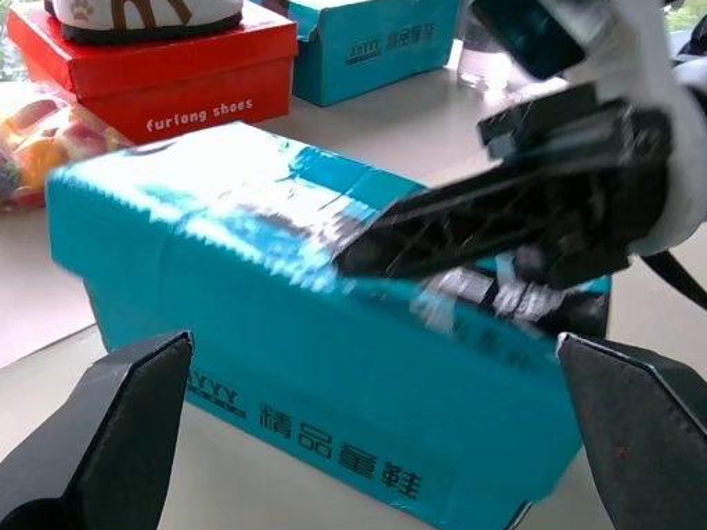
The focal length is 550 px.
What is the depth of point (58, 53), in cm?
34.5
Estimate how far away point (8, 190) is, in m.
0.300
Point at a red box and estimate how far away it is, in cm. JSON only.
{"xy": [161, 90], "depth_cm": 37.7}
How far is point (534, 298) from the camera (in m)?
0.177
